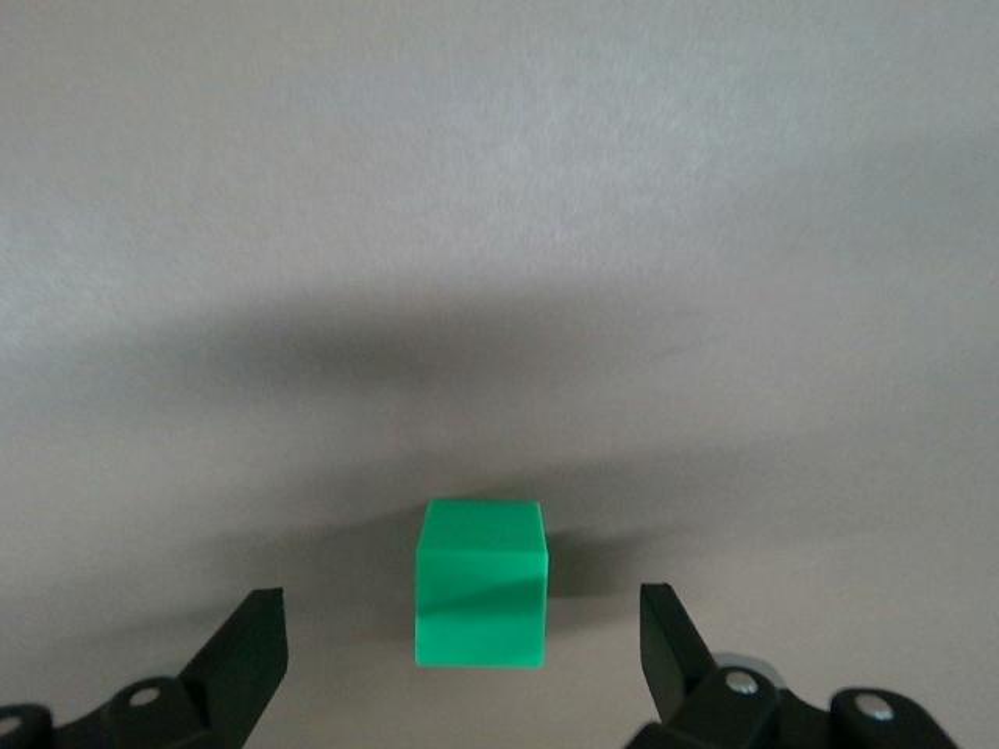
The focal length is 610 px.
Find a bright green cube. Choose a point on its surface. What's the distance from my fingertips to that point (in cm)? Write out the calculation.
Where the fingertips would meet: pixel (463, 596), depth ≈ 16.4 cm
Bright green cube: pixel (484, 550), depth ≈ 14.9 cm
Forward = object depth − fingertip depth = 14.9 − 16.4 = -1.5 cm
Right of the fingertips ≈ 0.6 cm
Down from the fingertips ≈ -1.7 cm
Distance = √(forward² + right² + down²) = √((-1.5)² + 0.6² + (-1.7)²) = 2.3 cm
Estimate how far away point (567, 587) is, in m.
0.191
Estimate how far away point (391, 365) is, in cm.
17.5
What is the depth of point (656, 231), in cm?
16.7
